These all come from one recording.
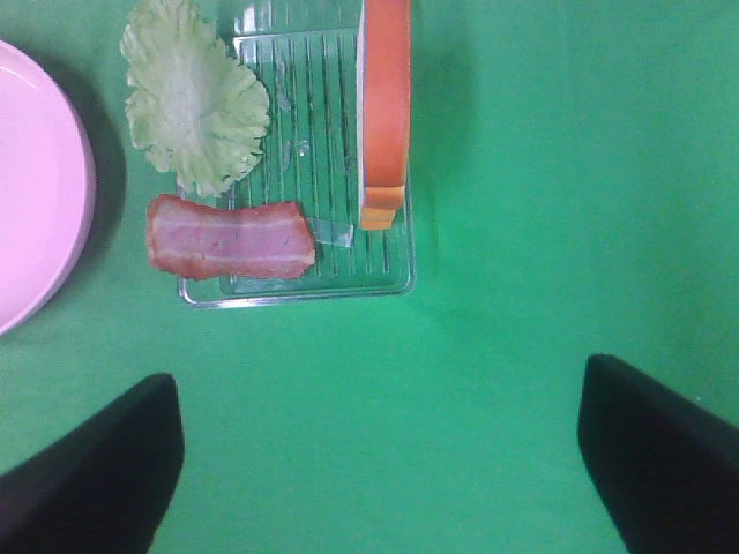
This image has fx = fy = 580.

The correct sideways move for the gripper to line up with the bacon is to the left.
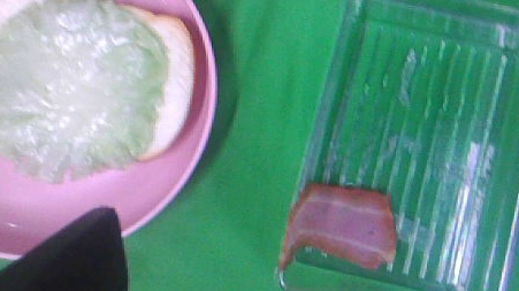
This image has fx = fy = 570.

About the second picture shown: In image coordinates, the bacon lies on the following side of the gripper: right.
